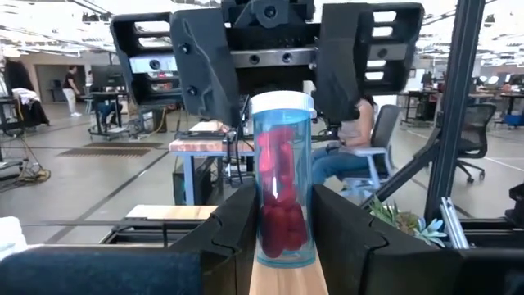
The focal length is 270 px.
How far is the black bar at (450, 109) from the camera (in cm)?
52.7
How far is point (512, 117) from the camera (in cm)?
483.2
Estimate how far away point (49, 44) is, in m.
4.463
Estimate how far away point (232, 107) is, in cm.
13.6
